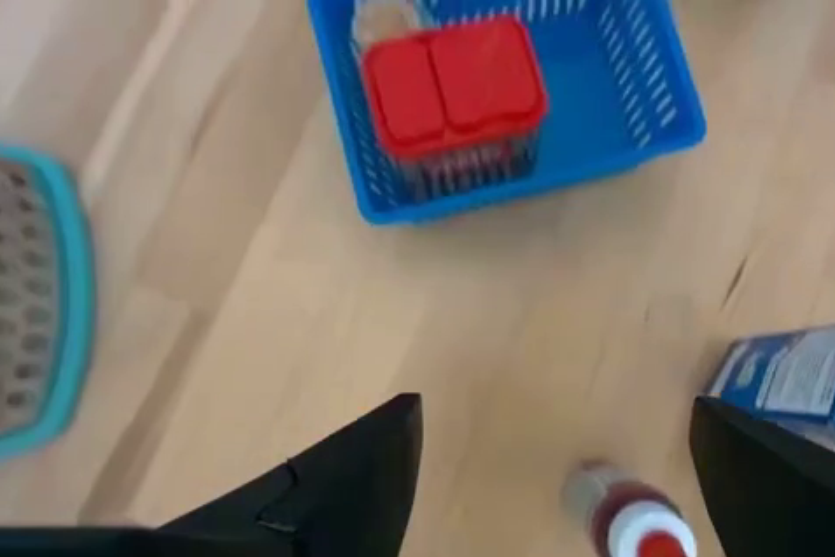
- Which side edge, left or right, could the red-capped bottle at pixel <639, 536> reach only after the longer sideways trip?
- left
- After the wrist spins the camera 180 degrees about its viewing axis, where does the red-capped bottle at pixel <639, 536> appear, right or left?
- left
